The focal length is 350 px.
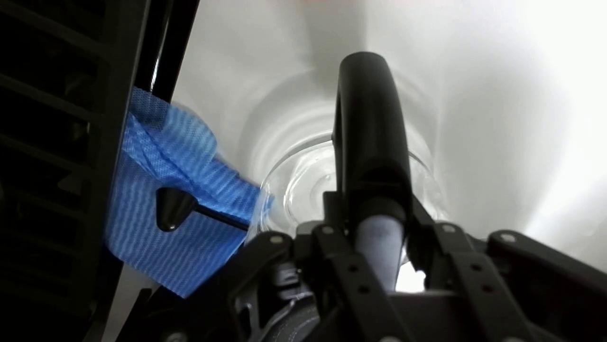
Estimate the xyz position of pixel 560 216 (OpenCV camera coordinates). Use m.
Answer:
(0.216, 0.037, 0.295)

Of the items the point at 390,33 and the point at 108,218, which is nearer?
the point at 390,33

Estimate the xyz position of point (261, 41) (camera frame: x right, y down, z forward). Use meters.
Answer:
(-0.030, -0.089, 0.234)

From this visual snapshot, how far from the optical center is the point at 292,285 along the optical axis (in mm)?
120

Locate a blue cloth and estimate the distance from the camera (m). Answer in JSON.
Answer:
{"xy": [183, 256], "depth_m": 0.319}

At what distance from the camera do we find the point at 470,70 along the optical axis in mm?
235

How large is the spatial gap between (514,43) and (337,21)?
0.115 metres

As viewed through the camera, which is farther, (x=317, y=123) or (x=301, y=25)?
(x=317, y=123)

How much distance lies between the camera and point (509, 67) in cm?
23.2

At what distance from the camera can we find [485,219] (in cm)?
30.4

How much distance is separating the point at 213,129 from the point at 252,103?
39mm

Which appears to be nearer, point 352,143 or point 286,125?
point 352,143

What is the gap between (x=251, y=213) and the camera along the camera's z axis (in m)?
0.306

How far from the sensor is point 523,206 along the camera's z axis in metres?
0.293

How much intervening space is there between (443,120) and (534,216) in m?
0.127

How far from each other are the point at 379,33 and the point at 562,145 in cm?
16.4

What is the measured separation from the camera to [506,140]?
26.1cm

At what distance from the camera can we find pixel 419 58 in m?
0.233

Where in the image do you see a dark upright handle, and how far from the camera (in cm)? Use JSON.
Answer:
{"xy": [366, 109], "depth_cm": 16.0}
